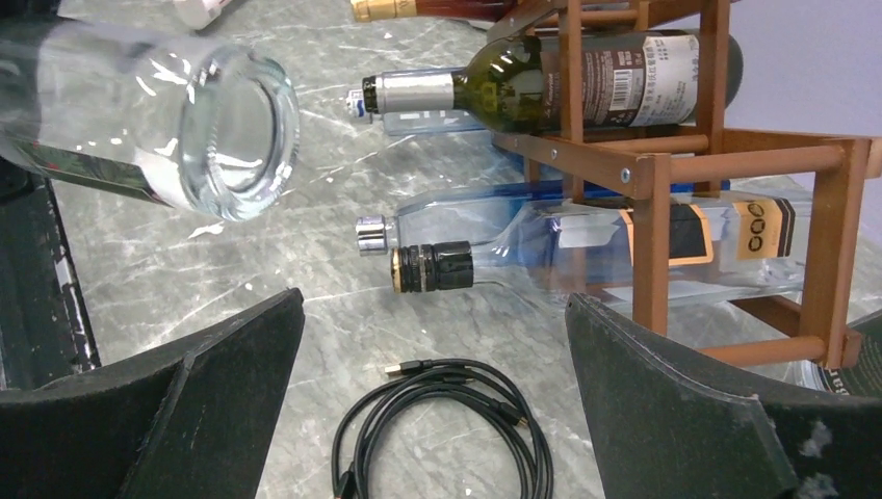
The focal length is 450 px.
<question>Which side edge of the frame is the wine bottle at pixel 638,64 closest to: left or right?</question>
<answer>Right</answer>
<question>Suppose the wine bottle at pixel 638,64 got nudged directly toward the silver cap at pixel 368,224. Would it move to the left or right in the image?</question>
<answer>Left</answer>
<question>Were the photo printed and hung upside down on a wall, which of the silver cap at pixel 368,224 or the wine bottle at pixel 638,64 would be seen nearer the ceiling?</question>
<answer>The silver cap</answer>
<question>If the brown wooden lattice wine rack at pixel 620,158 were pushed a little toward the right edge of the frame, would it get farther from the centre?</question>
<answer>Yes</answer>
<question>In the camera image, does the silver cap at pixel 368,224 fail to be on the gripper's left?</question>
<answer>No</answer>
